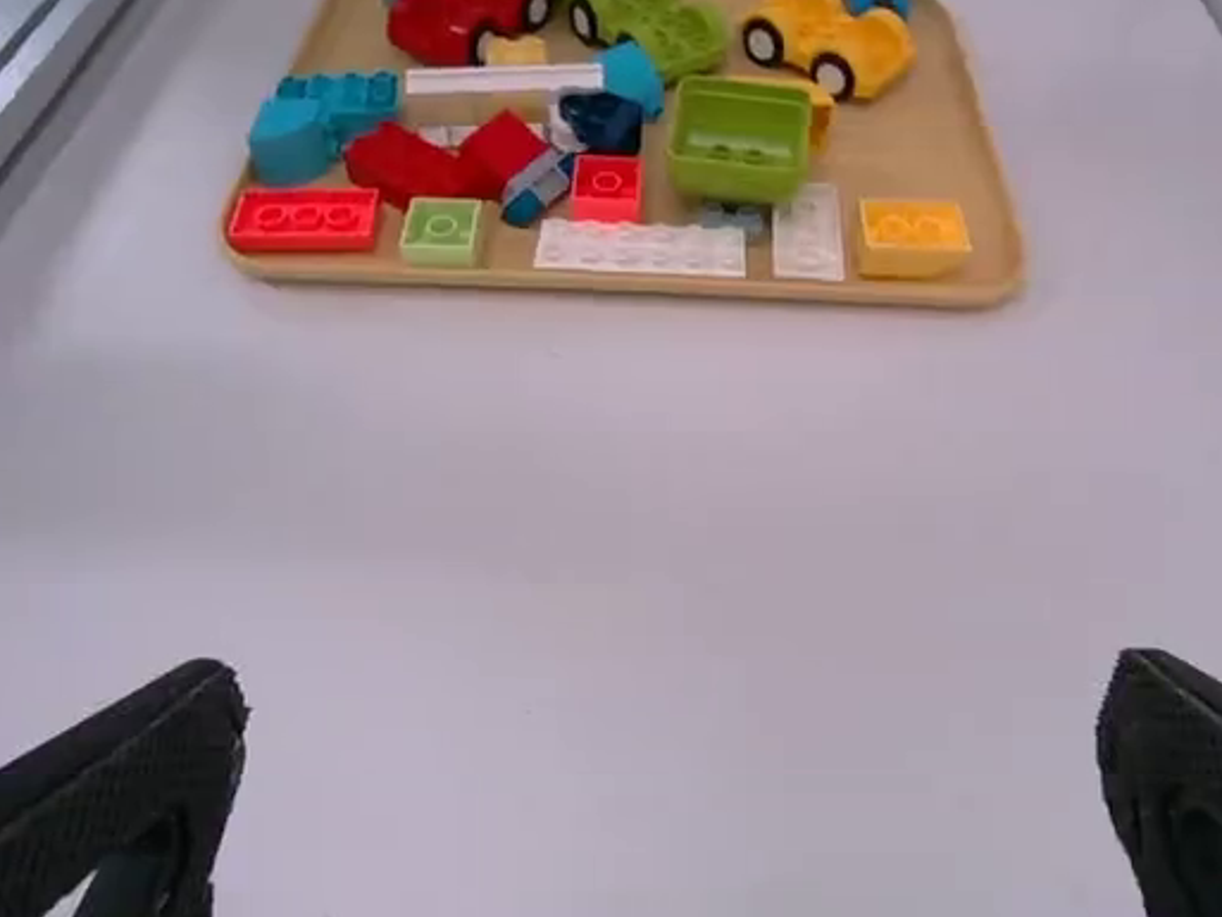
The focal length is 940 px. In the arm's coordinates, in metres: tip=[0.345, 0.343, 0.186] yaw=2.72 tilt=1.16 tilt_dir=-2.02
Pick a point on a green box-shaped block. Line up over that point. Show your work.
Green box-shaped block: pixel (439, 236)
Where the gripper would land: below the image
Offset right in the image ≈ -0.094 m
Offset up in the image ≈ 0.275 m
Image right, in the arm's axes = (cos(yaw), sin(yaw)) = (cos(2.72), sin(2.72)) = (-0.912, 0.409)
Image up, in the arm's axes = (-sin(yaw), cos(yaw)) = (-0.409, -0.912)
Move = offset right × image right + offset up × image up = -0.094 × (-0.912, 0.409) + 0.275 × (-0.409, -0.912) = (-0.027, -0.289) m
New position = tip + move = (0.345, 0.343) + (-0.027, -0.289) = (0.318, 0.054) m
Distance to move = √((-0.027)² + (-0.289)²) = 0.290 m
Lined up before moving (within 0.02 m)? 0.290 ≥ 0.02, so no
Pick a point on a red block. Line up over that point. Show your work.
Red block: pixel (275, 217)
Where the gripper would land: below the image
Offset right in the image ≈ -0.176 m
Offset up in the image ≈ 0.300 m
Image right, in the arm's axes = (cos(yaw), sin(yaw)) = (cos(2.72), sin(2.72)) = (-0.912, 0.409)
Image up, in the arm's axes = (-sin(yaw), cos(yaw)) = (-0.409, -0.912)
Move = offset right × image right + offset up × image up = -0.176 × (-0.912, 0.409) + 0.300 × (-0.409, -0.912) = (0.038, -0.346) m
New position = tip + move = (0.345, 0.343) + (0.038, -0.346) = (0.383, -0.003) m
Distance to move = √(0.038² + (-0.346)²) = 0.348 m
Lined up before moving (within 0.02 m)? 0.348 ≥ 0.02, so no
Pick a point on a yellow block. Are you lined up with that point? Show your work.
Yellow block: pixel (911, 236)
Where the gripper would land: below the image
Offset right in the image ≈ 0.120 m
Offset up in the image ≈ 0.290 m
Image right, in the arm's axes = (cos(yaw), sin(yaw)) = (cos(2.72), sin(2.72)) = (-0.912, 0.409)
Image up, in the arm's axes = (-sin(yaw), cos(yaw)) = (-0.409, -0.912)
Move = offset right × image right + offset up × image up = 0.120 × (-0.912, 0.409) + 0.290 × (-0.409, -0.912) = (-0.228, -0.215) m
New position = tip + move = (0.345, 0.343) + (-0.228, -0.215) = (0.117, 0.128) m
Distance to move = √((-0.228)² + (-0.215)²) = 0.313 m
Lined up (within 0.02 m)? 0.313 ≥ 0.02, so no
